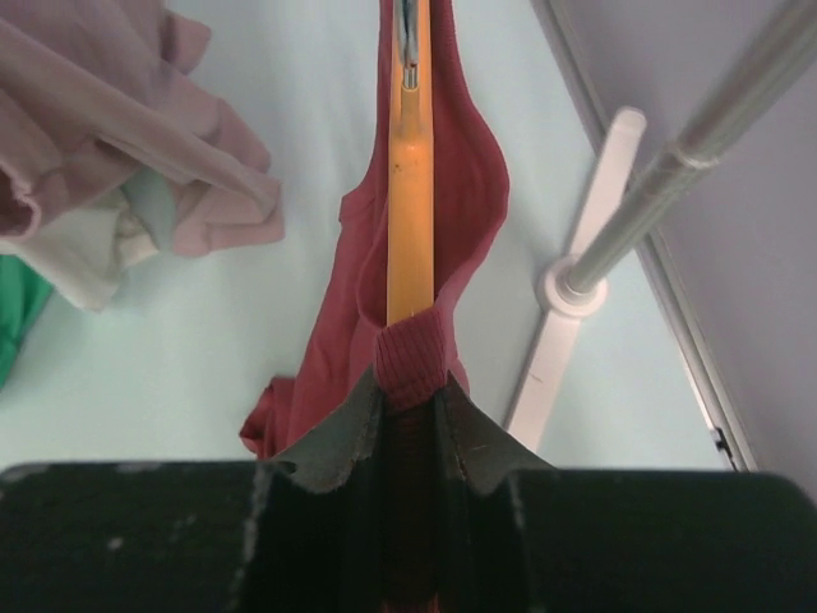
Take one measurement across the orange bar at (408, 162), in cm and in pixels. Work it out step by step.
Real span ≈ 1.1 cm
Edge pixels: (389, 162), (433, 162)
Span in pixels = 433 - 389 = 44 px
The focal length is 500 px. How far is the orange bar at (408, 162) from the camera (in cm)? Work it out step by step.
Depth = focal length · real span / span in pixels = 500 · 1.1 / 44 = 12.5 cm
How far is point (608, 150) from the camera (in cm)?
47.4
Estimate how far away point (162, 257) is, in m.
0.488
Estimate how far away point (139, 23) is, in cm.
39.6
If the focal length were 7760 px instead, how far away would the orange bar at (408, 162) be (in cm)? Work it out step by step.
Depth = focal length · real span / span in pixels = 7760 · 1.1 / 44 = 194.0 cm
